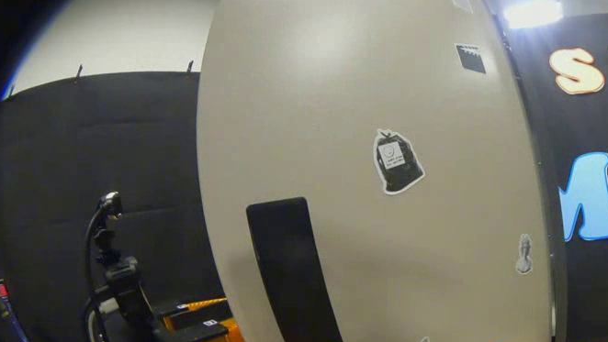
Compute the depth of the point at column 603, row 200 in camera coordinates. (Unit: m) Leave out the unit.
0.529
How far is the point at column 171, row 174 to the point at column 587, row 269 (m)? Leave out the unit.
1.845
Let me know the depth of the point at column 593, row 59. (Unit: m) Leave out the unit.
0.640
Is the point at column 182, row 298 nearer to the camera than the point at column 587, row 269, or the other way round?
point at column 587, row 269
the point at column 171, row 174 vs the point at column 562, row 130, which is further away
point at column 171, row 174
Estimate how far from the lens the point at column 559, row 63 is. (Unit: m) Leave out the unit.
0.743
